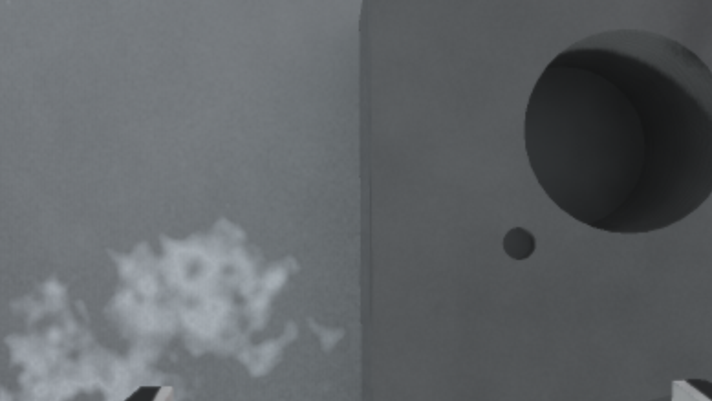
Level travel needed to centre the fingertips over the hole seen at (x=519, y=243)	0.040 m
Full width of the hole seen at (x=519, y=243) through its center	0.007 m
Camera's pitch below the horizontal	88 degrees
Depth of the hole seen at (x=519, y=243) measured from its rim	0.005 m
